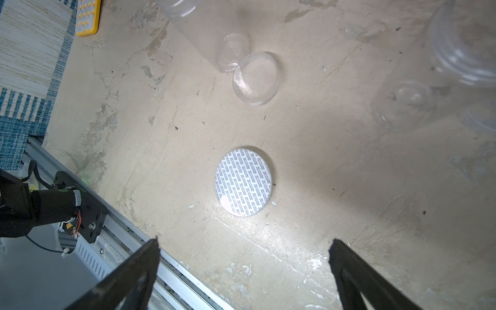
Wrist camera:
How deep is the round lid at pixel (243, 178) relative to the fingertips, in the gripper's pointing direction?
13.4cm
Does the direction the gripper faces take it within 2cm of the round lid at pixel (243, 178)?
no
